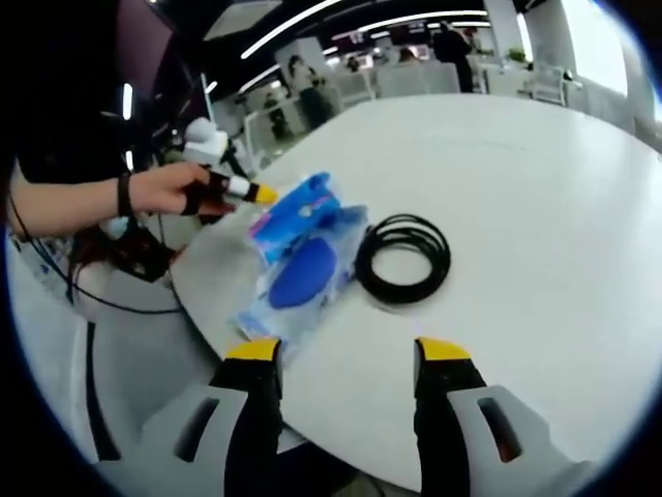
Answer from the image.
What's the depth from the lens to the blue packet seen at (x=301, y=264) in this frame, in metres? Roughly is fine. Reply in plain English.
From where the picture was taken, the blue packet seen at (x=301, y=264) is about 0.28m away.

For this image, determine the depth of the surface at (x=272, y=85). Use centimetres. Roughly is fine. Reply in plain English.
Measured from the camera, the surface at (x=272, y=85) is 343cm away.

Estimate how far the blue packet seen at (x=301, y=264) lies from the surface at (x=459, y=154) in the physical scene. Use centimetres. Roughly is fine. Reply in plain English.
The surface at (x=459, y=154) and the blue packet seen at (x=301, y=264) are 35cm apart.

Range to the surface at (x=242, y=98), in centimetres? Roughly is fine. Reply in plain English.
The surface at (x=242, y=98) lies at roughly 352cm from the camera.

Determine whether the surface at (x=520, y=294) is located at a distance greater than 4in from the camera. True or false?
True

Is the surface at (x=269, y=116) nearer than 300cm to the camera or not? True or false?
False

